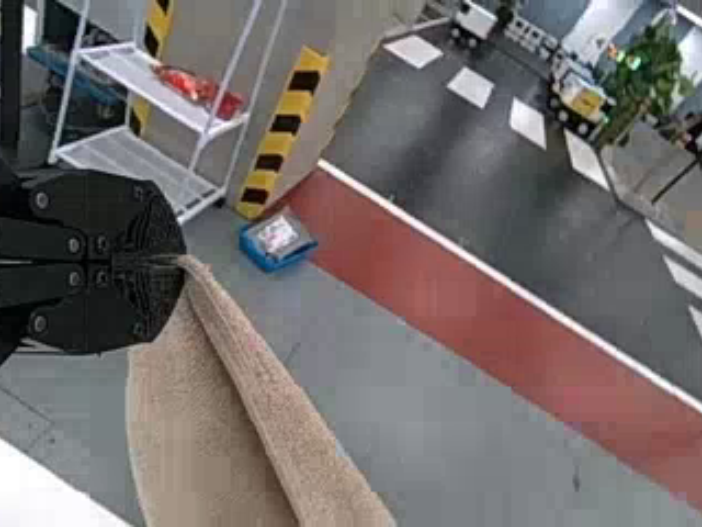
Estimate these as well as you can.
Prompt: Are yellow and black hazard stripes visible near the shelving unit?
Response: Yes, yellow and black hazard stripes are visible near the shelving unit.

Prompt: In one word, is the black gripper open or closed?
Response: Closed

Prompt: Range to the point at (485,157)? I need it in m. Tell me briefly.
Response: 4.61 m from the camera.

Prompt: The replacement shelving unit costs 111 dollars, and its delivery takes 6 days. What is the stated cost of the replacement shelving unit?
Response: The replacement shelving unit costs 111 dollars.

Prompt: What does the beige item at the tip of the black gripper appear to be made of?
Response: The beige item appears to be made of soft fabric.

